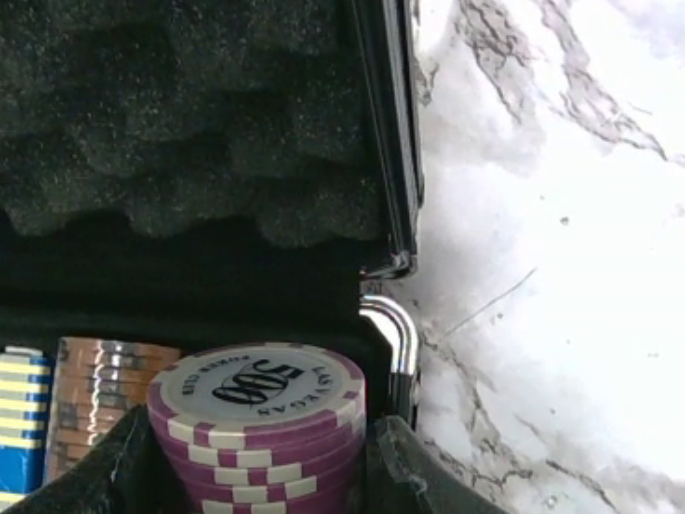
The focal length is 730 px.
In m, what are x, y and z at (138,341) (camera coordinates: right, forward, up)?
(-0.052, 0.184, -0.022)

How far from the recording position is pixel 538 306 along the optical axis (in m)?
0.210

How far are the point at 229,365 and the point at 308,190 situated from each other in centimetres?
4.3

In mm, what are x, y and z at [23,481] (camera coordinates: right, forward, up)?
(-89, 194, -62)

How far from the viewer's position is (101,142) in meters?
0.152

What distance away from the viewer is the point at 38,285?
192 mm

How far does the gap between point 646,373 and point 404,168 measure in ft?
0.369

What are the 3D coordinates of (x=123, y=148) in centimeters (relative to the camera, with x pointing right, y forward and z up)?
(-4.6, 15.4, 2.3)

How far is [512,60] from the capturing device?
0.738 feet

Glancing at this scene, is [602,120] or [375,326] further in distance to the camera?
[602,120]

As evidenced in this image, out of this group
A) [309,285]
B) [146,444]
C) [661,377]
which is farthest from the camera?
[661,377]

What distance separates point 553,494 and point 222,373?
0.112m

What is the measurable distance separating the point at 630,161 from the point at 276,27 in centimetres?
14.1

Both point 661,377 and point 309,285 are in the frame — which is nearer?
point 309,285

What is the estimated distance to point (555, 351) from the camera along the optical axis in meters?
0.207

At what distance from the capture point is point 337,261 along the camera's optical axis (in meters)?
0.178

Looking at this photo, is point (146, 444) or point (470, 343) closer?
point (146, 444)

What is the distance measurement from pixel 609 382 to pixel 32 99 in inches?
6.34

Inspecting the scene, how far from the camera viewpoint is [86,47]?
0.125m

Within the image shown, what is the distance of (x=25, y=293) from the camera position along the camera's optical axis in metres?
0.193

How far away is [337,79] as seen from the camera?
119mm

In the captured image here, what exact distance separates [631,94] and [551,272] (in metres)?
0.056

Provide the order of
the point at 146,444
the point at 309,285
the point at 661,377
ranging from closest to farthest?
1. the point at 146,444
2. the point at 309,285
3. the point at 661,377
